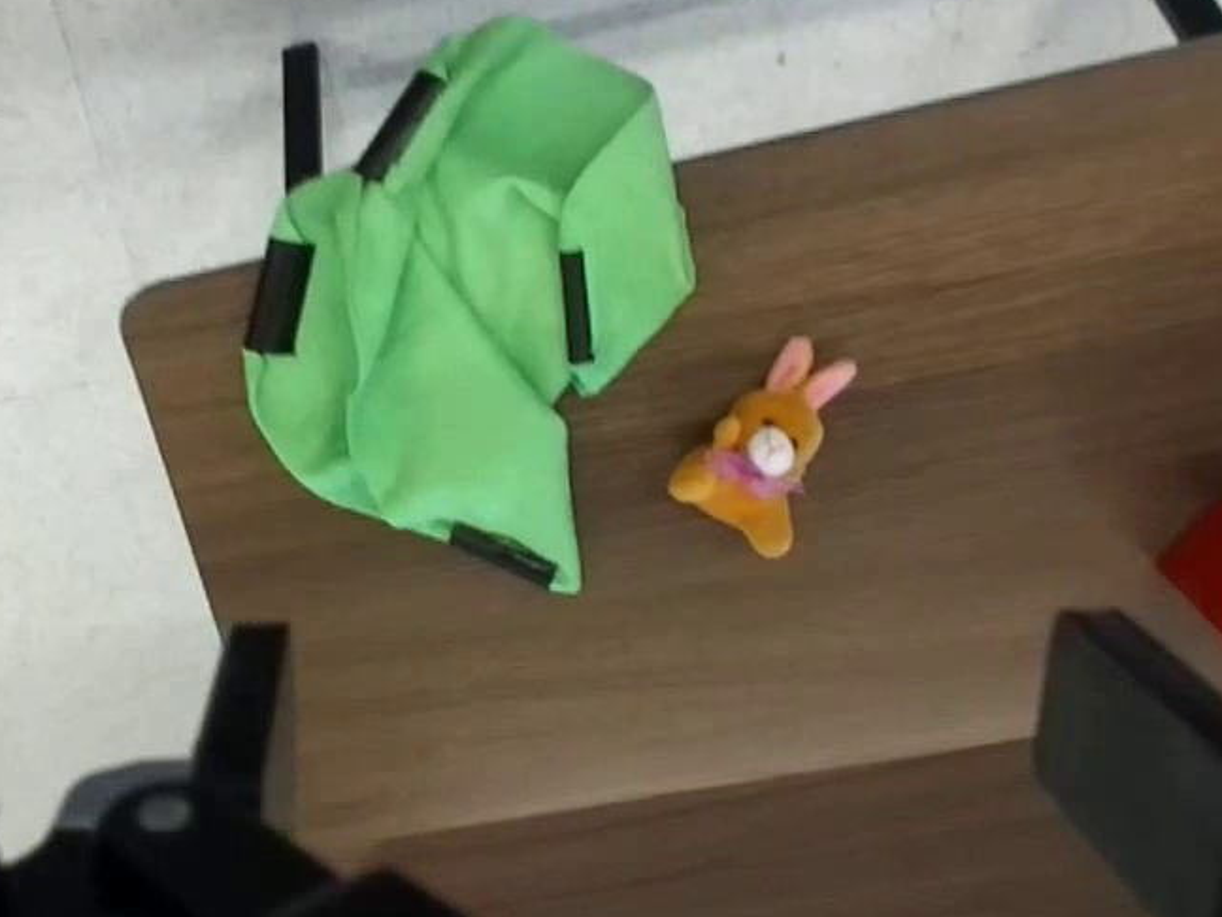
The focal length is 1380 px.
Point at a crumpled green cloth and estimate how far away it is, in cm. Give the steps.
Position in the image: (470, 308)
Endpoints: (380, 521), (562, 40)
Span in the image = sqrt((562 - 380)^2 + (521 - 40)^2) = 514 px
Actual span: about 21.3 cm
Distance = focal length * actual span / span in the image = 1380 * 21.3 / 514 = 57.2 cm
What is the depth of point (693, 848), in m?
0.680
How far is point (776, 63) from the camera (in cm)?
123.5
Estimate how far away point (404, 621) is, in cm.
64.5
